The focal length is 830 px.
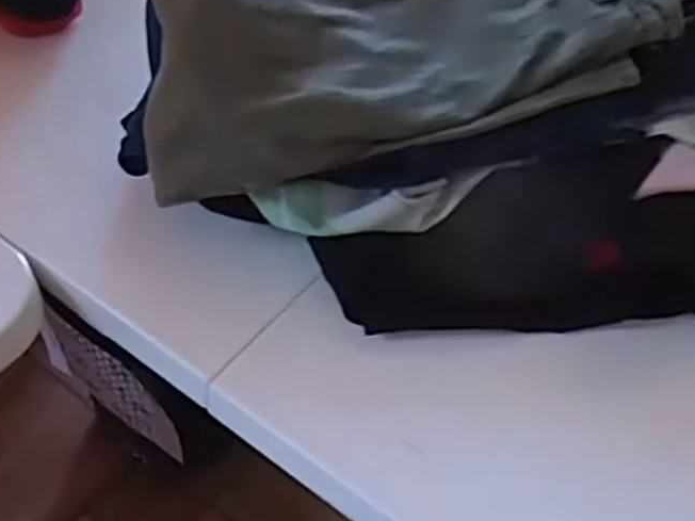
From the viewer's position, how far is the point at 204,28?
66.9cm

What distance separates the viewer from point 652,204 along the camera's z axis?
28.56 inches

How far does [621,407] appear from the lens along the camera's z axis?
0.79 metres

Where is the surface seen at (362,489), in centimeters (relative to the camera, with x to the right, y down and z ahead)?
(1.0, 20.5, 74.9)

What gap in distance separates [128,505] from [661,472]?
2.865 feet

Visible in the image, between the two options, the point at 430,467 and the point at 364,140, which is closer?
the point at 364,140

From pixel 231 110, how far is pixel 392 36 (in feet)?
0.54

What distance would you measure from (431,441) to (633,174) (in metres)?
0.27

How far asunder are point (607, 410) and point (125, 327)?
42.7 cm

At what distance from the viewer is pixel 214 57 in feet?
2.19

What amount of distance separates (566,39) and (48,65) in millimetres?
615

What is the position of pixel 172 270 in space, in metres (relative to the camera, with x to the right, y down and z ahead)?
(-0.164, 0.008, 0.755)

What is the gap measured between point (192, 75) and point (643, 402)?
1.566 ft

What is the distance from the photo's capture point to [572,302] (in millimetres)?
746

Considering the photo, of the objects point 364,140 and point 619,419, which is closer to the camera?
point 364,140

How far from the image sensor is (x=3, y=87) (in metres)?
0.98

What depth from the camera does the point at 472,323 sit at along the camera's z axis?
2.466 feet

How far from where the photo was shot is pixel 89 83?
101.4 cm

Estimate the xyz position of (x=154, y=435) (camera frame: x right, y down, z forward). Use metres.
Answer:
(-0.292, 0.265, 1.207)

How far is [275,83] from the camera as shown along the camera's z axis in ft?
2.21

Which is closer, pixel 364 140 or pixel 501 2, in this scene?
pixel 364 140
